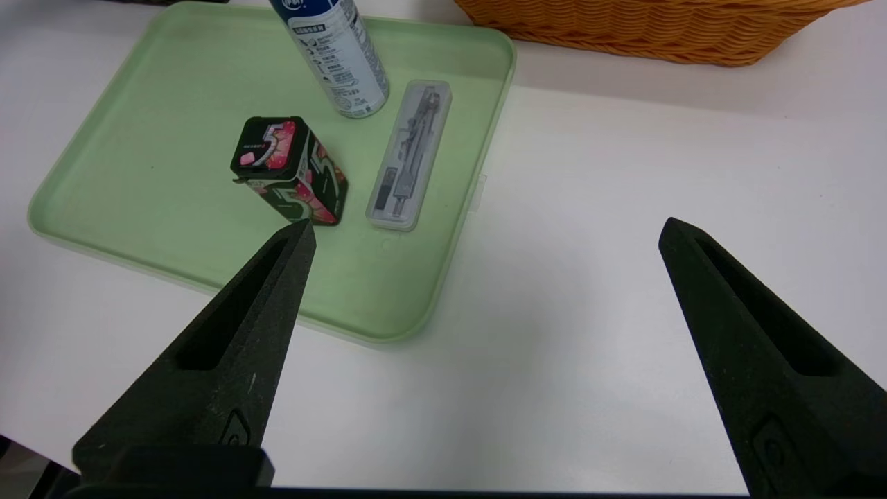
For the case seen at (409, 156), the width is 37 mm.
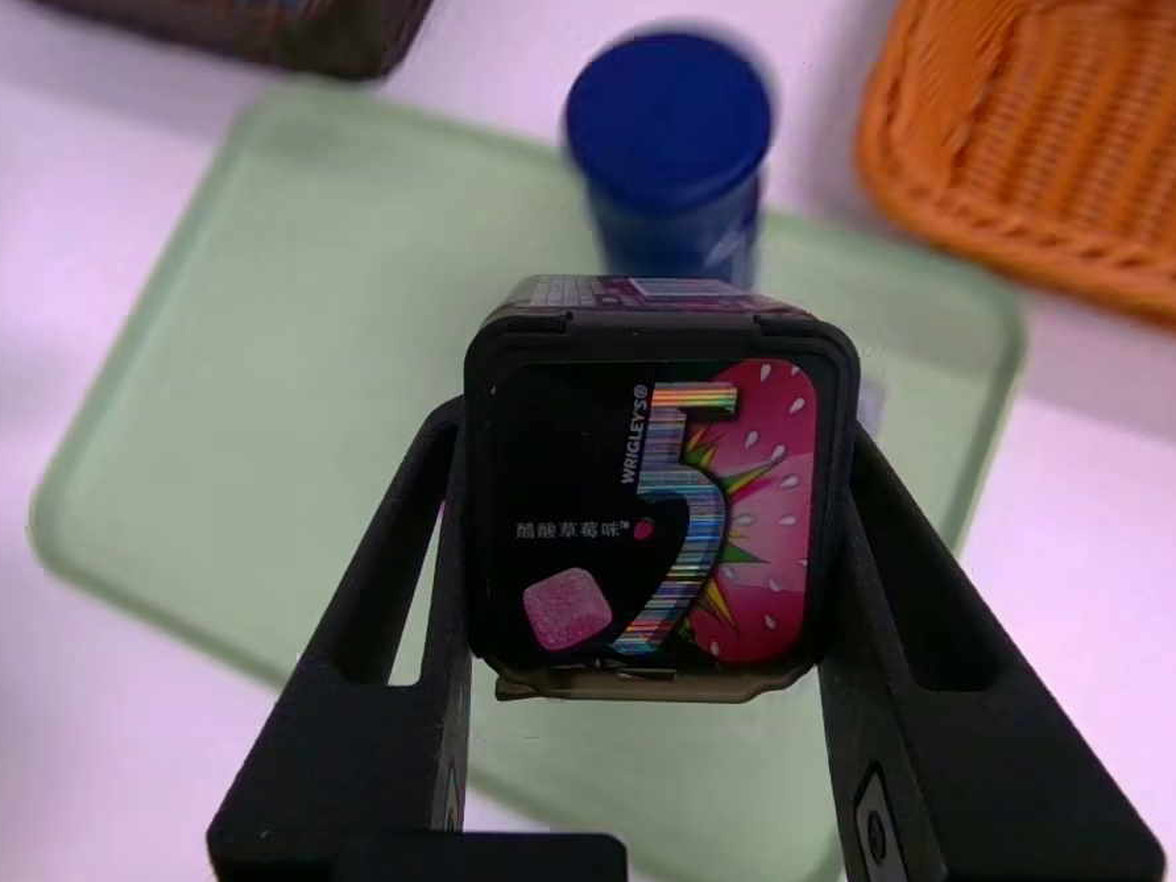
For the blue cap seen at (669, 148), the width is 46 mm.
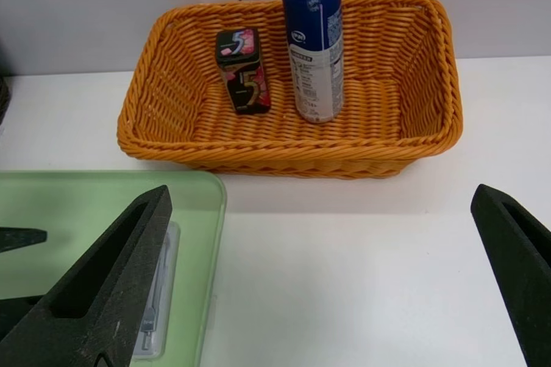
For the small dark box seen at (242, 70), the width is 40 mm.
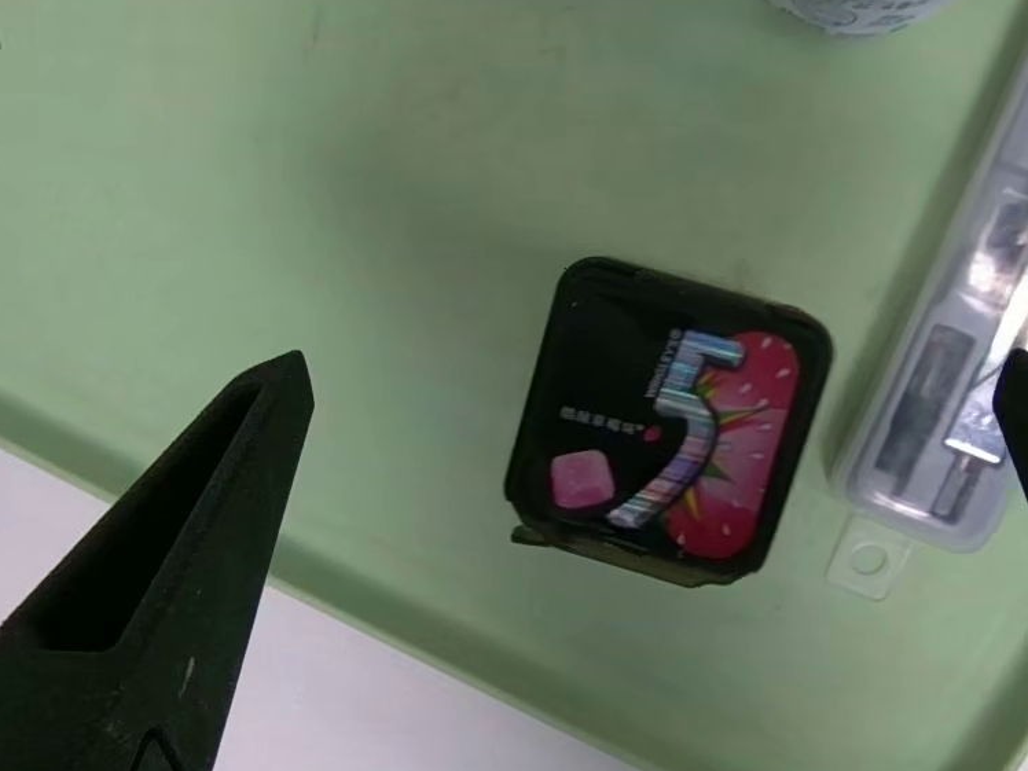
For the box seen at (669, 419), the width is 41 mm.
